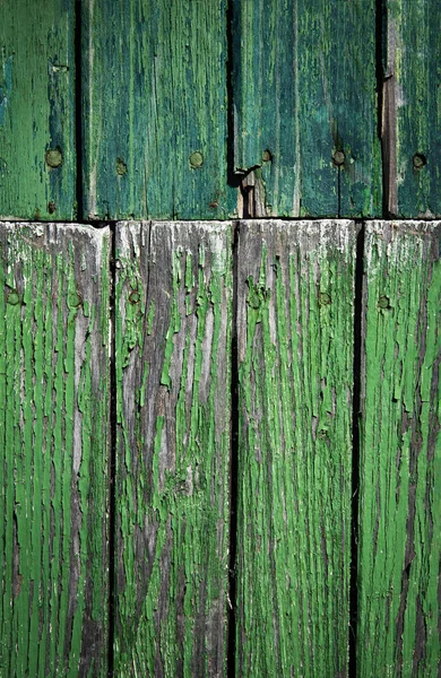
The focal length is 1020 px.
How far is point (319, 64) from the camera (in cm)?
85.1
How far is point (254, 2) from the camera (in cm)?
84.8
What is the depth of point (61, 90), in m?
0.851
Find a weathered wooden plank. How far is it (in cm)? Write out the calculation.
Pixel: (294, 445)
Opposite edges: (287, 676), (301, 222)
Span in the image = sqrt((301 - 287)^2 + (676 - 222)^2) = 454 px
True span ≈ 38.0 cm
Distance = focal length * true span / span in the image = 1020 * 38.0 / 454 = 85.4 cm
